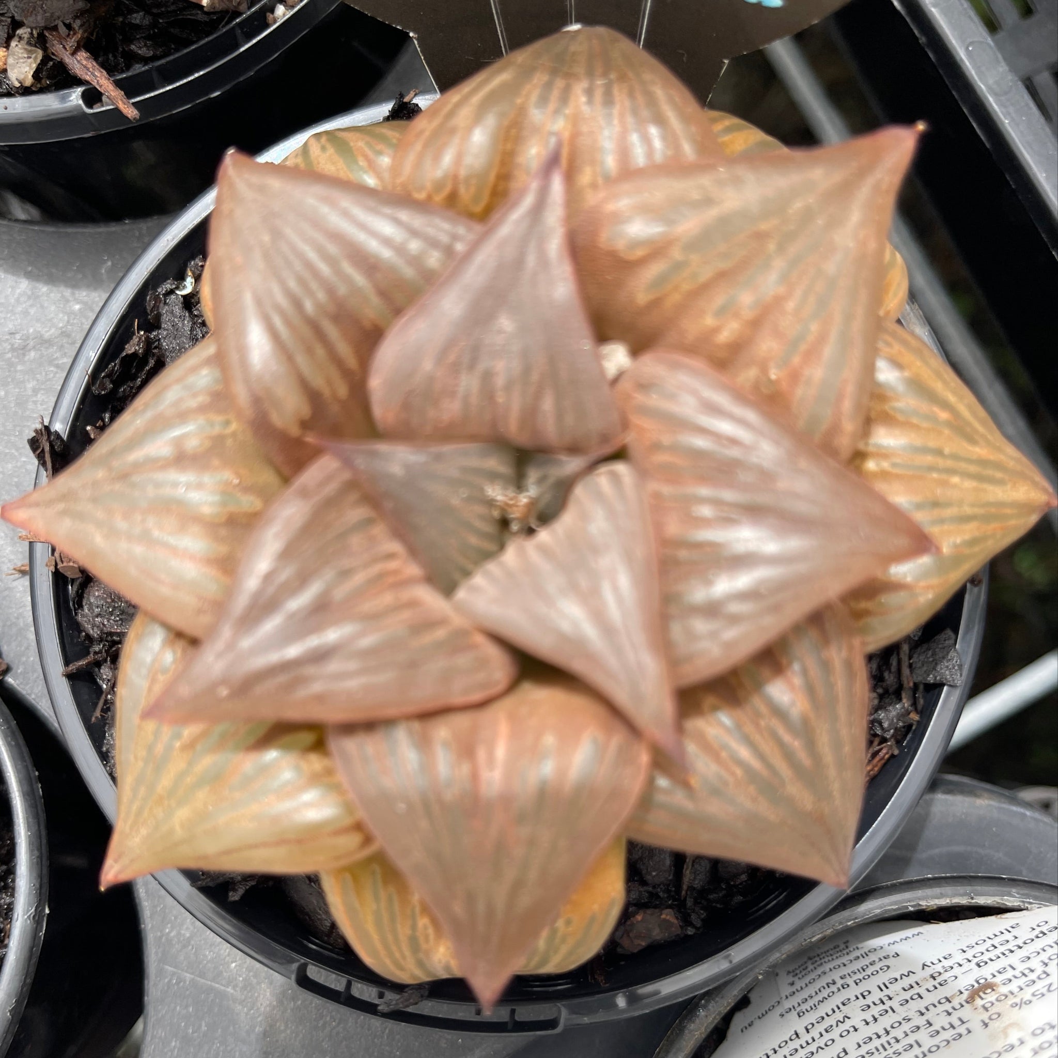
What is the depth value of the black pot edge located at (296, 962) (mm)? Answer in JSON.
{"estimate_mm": 165}
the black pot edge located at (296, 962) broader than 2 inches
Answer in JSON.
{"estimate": true}
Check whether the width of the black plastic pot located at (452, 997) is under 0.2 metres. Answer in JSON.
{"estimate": true}
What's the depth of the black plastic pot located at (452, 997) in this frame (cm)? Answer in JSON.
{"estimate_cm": 16.4}
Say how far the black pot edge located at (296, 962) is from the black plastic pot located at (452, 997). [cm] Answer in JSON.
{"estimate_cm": 1.9}
